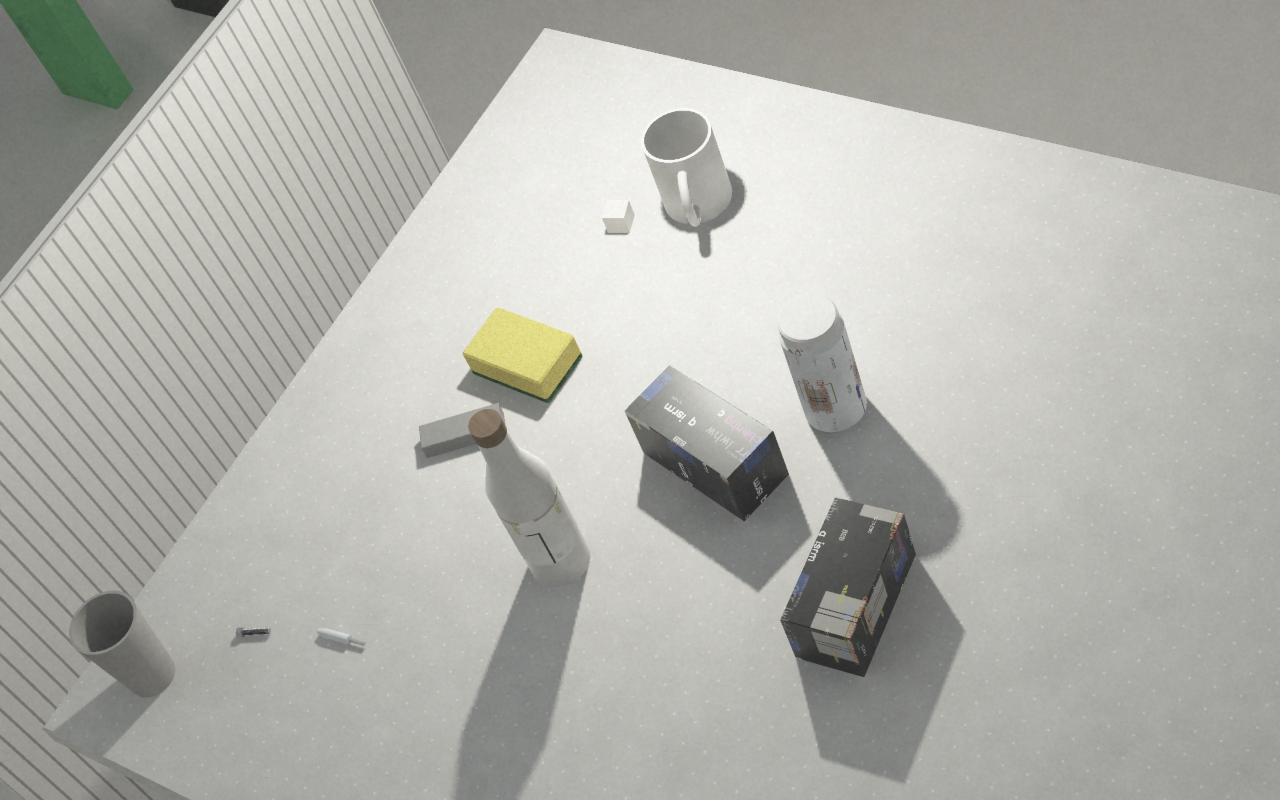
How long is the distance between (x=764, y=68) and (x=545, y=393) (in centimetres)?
146.9

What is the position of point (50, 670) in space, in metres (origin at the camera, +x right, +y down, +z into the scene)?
(-0.691, 0.317, 2.414)

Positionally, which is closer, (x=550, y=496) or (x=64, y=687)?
(x=550, y=496)

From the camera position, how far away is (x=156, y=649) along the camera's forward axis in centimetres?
196.2

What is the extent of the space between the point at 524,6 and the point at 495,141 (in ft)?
4.54

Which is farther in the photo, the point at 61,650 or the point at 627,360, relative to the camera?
the point at 61,650

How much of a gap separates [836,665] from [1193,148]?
1542 mm

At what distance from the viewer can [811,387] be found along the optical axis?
6.254ft

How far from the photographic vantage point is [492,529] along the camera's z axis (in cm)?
200.5

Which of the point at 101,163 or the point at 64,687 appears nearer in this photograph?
the point at 101,163

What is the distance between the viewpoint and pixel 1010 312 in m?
2.00

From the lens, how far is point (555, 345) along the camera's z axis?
2.07m

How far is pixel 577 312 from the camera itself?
213.9cm

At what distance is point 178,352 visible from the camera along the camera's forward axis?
8.042 ft

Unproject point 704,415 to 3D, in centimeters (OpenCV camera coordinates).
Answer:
(6.0, 1.4, 192.6)

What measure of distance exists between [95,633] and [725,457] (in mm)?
625

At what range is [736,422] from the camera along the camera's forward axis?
6.271 feet

